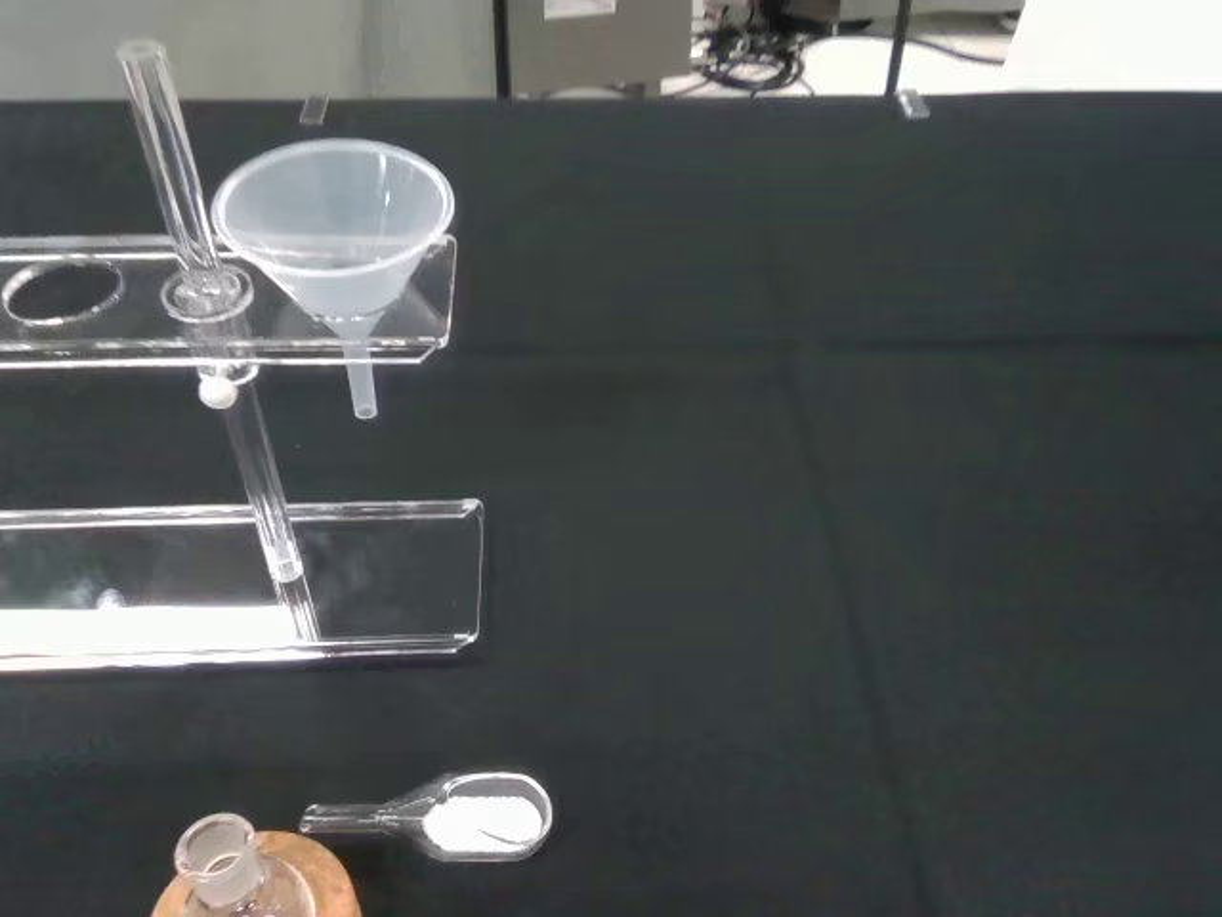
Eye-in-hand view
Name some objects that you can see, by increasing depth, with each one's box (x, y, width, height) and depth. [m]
1. clear glass flask: [174, 814, 141, 103], 0.408 m
2. clear glass tube: [118, 40, 201, 600], 0.468 m
3. white plastic funnel: [212, 139, 242, 279], 0.480 m
4. clear scoop: [300, 772, 254, 90], 0.508 m
5. clear acrylic rack: [0, 42, 483, 630], 0.602 m

